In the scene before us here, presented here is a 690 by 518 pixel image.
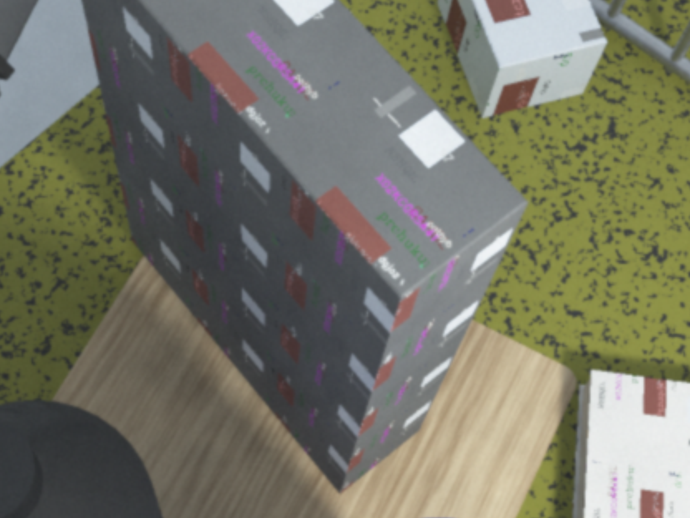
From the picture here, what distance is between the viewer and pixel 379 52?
437 millimetres

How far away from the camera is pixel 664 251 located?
0.737 meters

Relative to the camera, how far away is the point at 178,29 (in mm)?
435

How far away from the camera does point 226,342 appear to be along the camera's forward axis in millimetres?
670

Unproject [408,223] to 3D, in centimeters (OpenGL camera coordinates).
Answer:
(2.1, 1.2, -41.2)

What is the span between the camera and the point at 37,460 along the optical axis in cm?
35.9

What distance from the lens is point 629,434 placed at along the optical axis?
664mm

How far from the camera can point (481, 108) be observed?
75.9 centimetres

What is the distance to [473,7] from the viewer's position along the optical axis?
72.8 cm

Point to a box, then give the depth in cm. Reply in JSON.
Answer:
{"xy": [519, 20], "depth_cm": 72.3}
